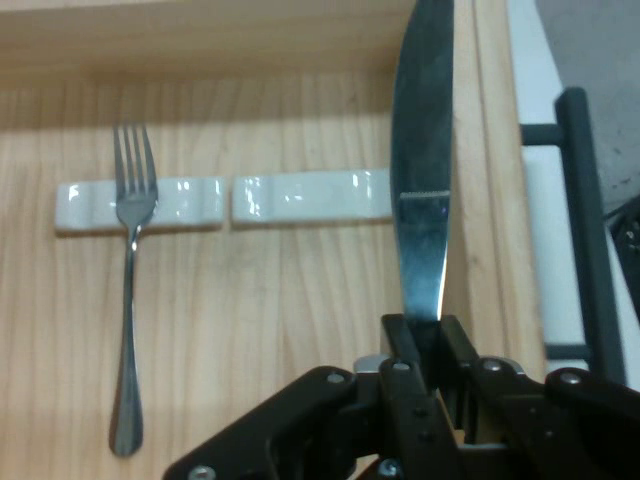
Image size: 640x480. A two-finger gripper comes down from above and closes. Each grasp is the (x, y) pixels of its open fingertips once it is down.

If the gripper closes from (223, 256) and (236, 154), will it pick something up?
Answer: No

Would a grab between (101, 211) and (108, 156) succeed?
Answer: No

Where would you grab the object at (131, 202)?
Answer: [[105, 247], [118, 123]]

